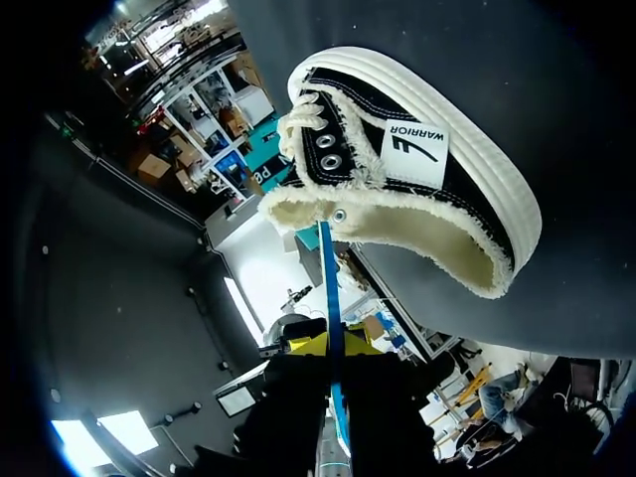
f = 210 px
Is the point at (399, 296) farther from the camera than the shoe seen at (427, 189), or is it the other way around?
The point at (399, 296)
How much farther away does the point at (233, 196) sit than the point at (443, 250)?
~3.53 m
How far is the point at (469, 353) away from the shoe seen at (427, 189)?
~3.08 m
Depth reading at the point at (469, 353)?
~2.15 m
